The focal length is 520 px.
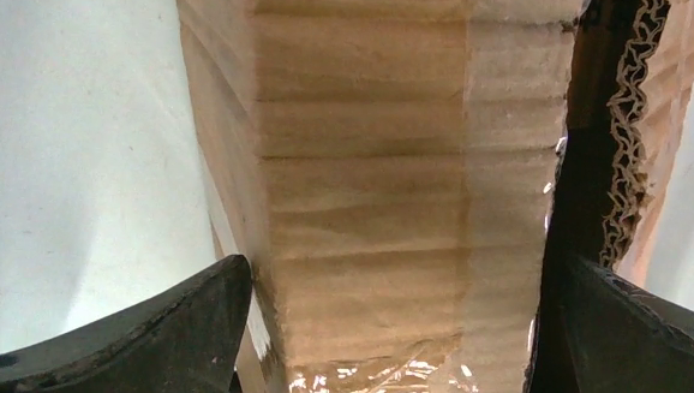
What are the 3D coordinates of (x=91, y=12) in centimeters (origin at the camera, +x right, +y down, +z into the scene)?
(-12.3, -9.0, 26.9)

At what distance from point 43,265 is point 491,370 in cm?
26.6

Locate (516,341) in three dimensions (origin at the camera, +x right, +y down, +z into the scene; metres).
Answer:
(0.049, 0.042, 0.142)

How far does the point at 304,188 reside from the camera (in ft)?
0.38

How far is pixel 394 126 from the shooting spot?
0.12 m

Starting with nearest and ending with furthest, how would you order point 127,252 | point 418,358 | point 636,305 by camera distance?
point 636,305
point 418,358
point 127,252

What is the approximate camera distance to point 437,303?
0.436 feet

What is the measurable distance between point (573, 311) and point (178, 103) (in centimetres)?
24.3

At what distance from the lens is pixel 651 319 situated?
8.8 centimetres

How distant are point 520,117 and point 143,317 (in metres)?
0.09

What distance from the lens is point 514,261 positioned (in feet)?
0.43

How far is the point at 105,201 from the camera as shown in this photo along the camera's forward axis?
0.31 metres

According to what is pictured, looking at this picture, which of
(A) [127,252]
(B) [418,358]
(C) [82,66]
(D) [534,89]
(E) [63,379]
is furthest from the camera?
(A) [127,252]

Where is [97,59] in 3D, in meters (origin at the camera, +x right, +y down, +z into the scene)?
(-0.124, -0.069, 0.278)

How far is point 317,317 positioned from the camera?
128 mm

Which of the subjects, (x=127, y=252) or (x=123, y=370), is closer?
(x=123, y=370)

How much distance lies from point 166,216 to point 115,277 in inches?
1.85

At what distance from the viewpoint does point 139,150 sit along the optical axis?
0.30 m

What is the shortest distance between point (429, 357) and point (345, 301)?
3.1 centimetres

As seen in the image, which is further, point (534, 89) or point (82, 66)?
point (82, 66)

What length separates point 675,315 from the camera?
9.0cm

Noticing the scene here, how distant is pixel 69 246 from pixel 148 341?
24.6cm

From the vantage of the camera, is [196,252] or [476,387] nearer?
[476,387]
